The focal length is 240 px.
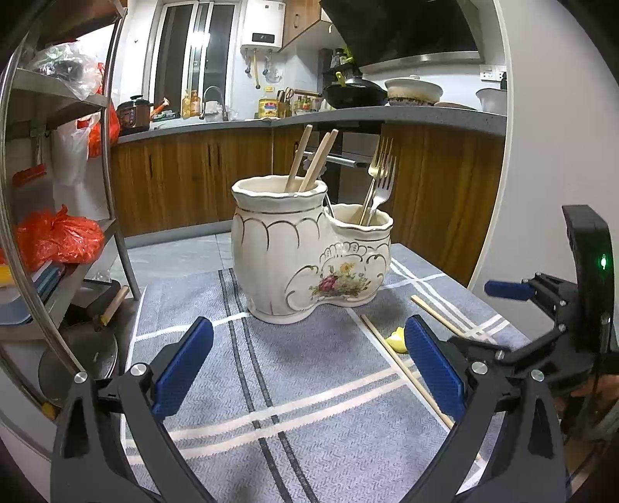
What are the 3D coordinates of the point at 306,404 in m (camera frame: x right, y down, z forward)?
(0.000, 0.115, 0.156)

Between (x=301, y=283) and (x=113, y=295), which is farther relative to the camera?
(x=113, y=295)

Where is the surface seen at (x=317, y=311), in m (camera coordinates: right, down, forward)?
(0.012, 0.062, 0.256)

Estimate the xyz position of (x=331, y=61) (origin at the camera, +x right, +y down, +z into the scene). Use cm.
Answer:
(19.8, -152.4, 142.2)

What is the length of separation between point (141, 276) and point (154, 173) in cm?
65.7

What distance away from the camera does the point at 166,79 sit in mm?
1406

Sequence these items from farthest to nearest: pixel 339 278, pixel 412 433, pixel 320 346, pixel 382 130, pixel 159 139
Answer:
pixel 159 139 > pixel 382 130 > pixel 339 278 > pixel 320 346 > pixel 412 433

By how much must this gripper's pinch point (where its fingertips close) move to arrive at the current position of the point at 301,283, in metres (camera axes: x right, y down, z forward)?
(-0.004, -0.009, 0.076)

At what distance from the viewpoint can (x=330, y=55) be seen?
1.42m

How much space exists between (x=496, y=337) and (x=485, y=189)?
1.055ft

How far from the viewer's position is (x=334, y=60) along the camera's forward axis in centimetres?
137.2

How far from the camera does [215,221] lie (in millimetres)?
1587

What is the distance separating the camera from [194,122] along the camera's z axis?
157.0cm

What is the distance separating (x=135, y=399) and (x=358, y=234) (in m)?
0.21

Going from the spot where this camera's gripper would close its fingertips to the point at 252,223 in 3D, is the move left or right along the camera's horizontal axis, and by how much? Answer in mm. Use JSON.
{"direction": "left", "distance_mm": 42}

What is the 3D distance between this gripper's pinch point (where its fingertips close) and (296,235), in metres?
0.08

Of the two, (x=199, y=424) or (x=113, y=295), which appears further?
(x=113, y=295)

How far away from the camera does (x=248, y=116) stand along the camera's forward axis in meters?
1.79

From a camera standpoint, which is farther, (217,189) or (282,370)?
(217,189)

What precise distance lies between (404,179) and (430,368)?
0.61 meters

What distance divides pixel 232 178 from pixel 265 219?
1.48 metres

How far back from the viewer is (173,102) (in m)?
1.55

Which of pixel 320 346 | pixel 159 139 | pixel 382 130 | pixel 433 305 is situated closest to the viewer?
pixel 320 346

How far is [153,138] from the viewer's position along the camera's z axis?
1.14 metres

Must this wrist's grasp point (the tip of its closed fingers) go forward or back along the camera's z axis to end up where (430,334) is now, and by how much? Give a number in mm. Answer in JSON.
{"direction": "back", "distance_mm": 41}

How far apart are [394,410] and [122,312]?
3.090 ft

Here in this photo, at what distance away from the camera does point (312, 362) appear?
0.19 metres
